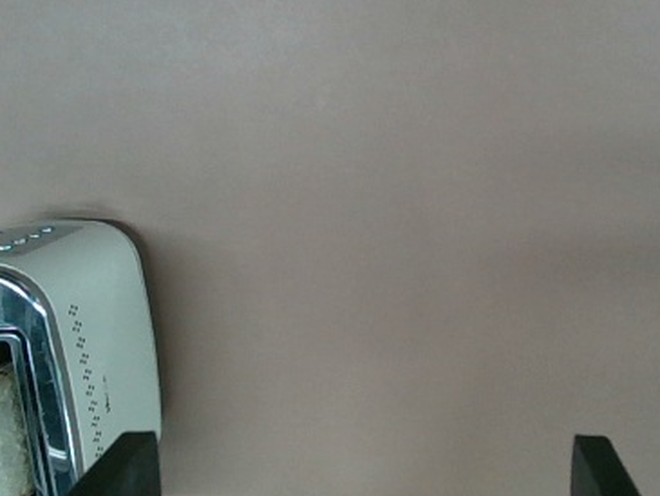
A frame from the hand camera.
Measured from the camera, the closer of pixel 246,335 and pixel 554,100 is pixel 554,100.
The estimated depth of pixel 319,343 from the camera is 69 cm.
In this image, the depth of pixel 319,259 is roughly 67 cm.
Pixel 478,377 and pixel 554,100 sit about 27 cm from each other.
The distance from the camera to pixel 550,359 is 66 cm.
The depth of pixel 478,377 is 68 cm.
